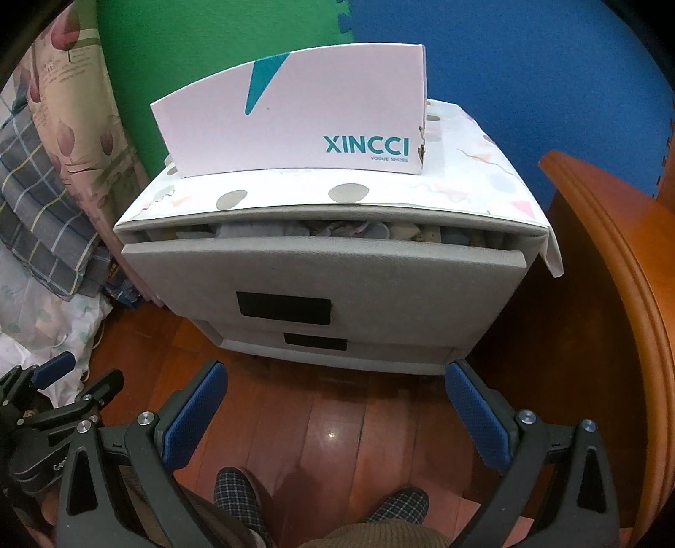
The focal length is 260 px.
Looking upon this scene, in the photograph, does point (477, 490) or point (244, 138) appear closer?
point (244, 138)

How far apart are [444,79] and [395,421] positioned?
2.337 feet

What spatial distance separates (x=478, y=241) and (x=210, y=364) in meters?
0.241

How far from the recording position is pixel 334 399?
529mm

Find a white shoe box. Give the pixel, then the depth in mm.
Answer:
(295, 122), 181 mm

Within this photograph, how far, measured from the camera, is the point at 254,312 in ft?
0.931

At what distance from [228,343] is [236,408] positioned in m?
0.165

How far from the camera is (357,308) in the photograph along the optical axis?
0.816ft

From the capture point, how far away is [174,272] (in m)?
0.260

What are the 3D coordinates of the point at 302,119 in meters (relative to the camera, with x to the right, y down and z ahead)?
(-0.025, -0.133, 0.176)

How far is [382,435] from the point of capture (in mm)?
468

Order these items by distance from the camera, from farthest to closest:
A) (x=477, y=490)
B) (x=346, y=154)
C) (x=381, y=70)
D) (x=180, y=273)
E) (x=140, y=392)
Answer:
(x=140, y=392), (x=477, y=490), (x=180, y=273), (x=346, y=154), (x=381, y=70)

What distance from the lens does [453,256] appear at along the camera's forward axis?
0.600 ft

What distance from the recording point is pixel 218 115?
0.193 metres

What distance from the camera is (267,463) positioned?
455 mm

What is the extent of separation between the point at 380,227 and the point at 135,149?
0.795 metres

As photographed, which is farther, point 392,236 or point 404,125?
point 392,236

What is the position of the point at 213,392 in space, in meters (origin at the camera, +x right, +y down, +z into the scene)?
(-0.048, 0.043, 0.092)
